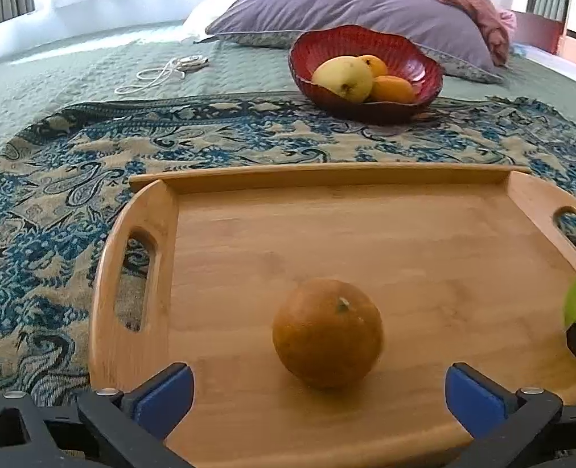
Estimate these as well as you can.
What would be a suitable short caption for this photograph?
Orange Fruit on a Wooden Tray
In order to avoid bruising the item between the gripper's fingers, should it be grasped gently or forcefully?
Gently
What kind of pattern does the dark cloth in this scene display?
The cloth displays an ornate, swirling pattern in dark blue and beige tones.
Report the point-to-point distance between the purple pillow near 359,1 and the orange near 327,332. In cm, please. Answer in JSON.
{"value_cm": 90.2}
